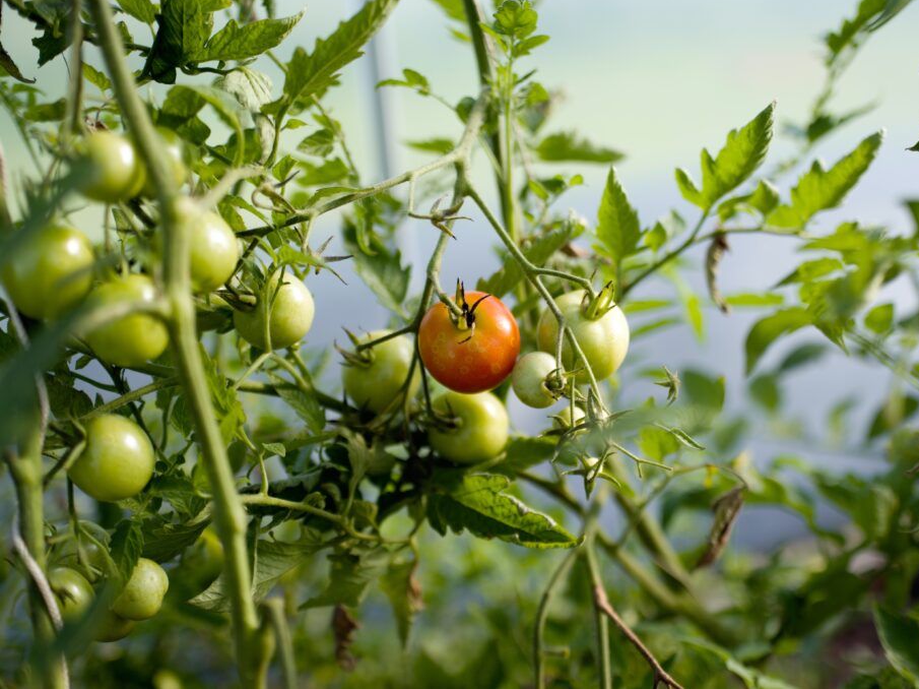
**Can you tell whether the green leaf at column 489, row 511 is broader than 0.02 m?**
yes

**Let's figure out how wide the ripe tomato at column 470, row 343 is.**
roughly 0.054 m

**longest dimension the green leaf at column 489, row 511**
roughly 0.086 m

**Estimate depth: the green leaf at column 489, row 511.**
roughly 0.688 m

